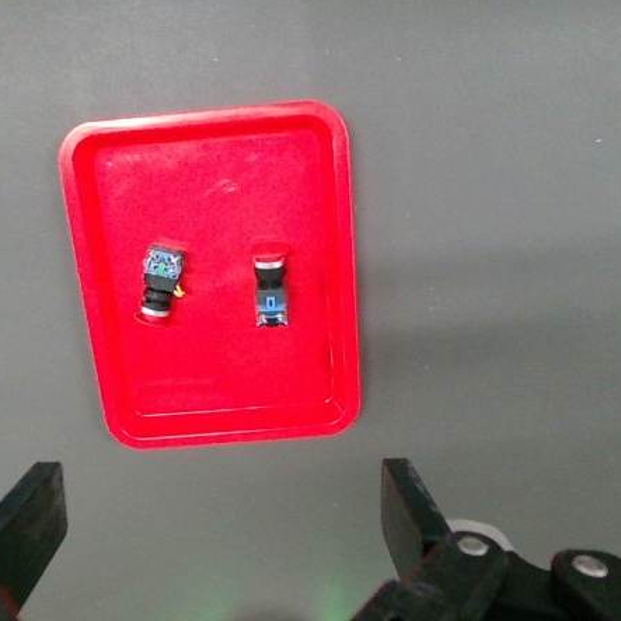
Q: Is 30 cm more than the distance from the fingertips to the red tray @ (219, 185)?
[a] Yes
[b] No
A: [b]
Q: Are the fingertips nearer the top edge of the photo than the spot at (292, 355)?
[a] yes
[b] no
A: [b]
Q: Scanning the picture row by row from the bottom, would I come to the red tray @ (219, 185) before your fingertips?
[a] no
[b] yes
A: [a]
